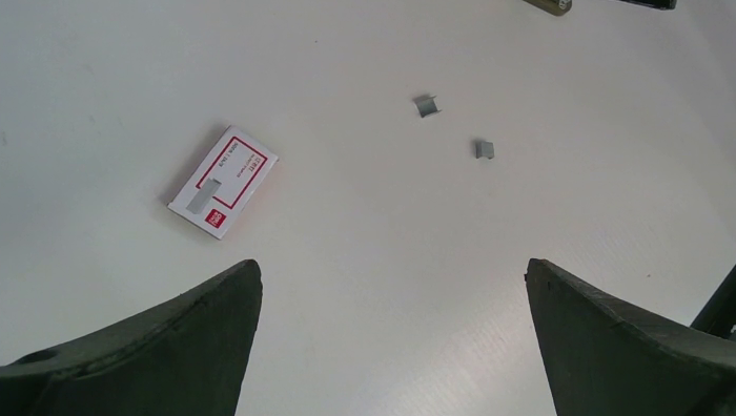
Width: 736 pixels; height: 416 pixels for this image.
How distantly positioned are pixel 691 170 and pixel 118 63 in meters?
0.523

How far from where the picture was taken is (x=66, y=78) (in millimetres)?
302

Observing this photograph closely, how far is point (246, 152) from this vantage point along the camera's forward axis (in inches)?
12.32

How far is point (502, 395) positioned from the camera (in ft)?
1.147

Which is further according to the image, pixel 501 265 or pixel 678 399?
pixel 501 265

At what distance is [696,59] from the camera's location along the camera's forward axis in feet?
1.564

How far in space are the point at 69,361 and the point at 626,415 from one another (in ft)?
0.319

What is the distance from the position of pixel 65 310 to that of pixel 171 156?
112 mm

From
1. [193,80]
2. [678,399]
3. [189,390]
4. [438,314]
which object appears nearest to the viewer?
[678,399]

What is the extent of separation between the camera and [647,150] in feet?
1.425

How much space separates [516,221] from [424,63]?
153 mm

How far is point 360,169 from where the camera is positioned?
1.137ft

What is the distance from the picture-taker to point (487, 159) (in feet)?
1.245

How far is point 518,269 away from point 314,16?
261 mm

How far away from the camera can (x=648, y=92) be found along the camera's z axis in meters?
0.447

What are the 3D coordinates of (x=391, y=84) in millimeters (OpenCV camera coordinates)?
(20, -99, 366)

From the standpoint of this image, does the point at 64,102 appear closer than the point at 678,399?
No

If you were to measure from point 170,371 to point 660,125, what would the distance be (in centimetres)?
50.5

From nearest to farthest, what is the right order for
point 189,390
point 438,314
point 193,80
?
point 189,390 < point 193,80 < point 438,314

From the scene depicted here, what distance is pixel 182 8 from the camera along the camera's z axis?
329 mm

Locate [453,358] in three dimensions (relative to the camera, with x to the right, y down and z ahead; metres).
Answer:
(0.067, 0.116, 0.343)

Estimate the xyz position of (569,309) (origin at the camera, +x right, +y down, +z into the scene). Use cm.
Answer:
(5.1, 2.6, 11.0)

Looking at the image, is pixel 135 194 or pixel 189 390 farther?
pixel 135 194
